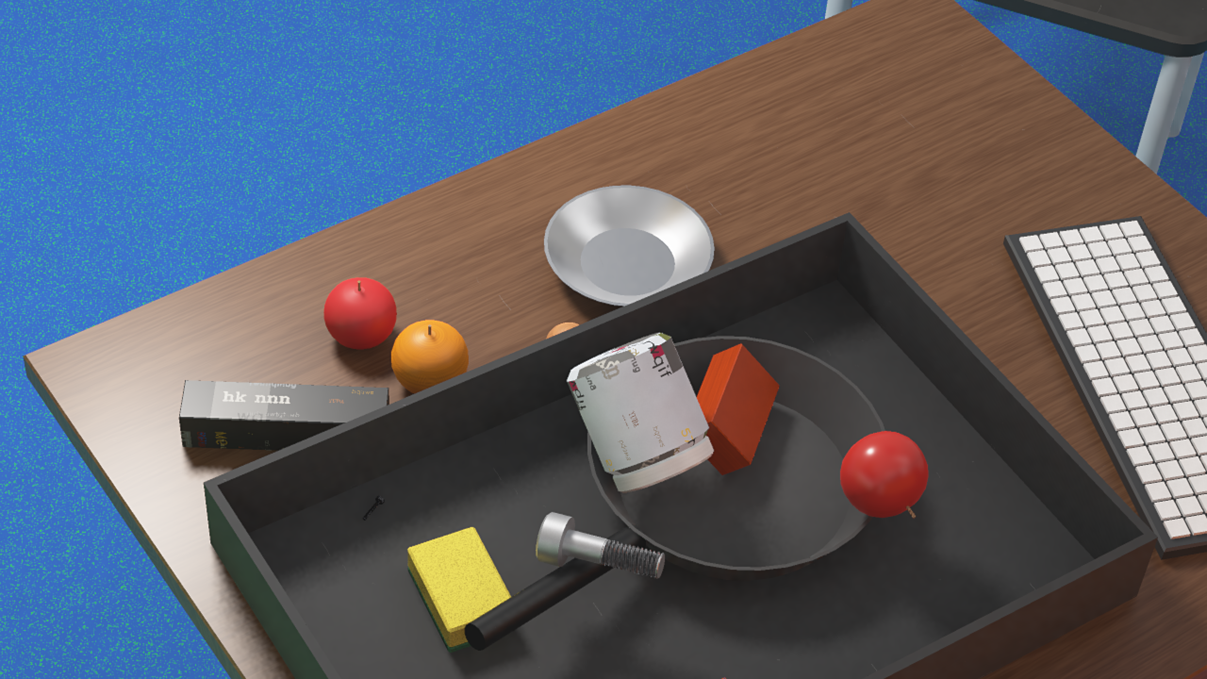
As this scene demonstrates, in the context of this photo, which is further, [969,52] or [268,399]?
[969,52]

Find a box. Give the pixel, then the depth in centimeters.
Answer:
(268, 412), 188.4 centimeters

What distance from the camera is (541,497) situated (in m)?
1.883

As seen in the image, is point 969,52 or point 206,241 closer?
point 969,52

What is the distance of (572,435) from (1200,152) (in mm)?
1461

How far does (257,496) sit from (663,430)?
315mm

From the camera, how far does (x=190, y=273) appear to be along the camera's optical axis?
286.7 cm

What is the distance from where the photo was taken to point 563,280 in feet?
6.612

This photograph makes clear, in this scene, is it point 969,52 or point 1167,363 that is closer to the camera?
point 1167,363

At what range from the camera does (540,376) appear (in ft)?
6.293

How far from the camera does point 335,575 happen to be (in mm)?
1821

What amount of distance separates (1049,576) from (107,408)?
76.5 cm

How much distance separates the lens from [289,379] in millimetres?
1958

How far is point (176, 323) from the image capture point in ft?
6.541

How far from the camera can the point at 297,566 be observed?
182.6cm

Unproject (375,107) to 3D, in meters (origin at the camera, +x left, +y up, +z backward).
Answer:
(0.296, 0.300, -3.083)

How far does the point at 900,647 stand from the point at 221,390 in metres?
0.572

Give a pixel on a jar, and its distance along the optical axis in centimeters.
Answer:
(641,412), 179.6 centimeters

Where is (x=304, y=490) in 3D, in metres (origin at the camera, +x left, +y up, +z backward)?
(0.233, -0.118, -1.847)
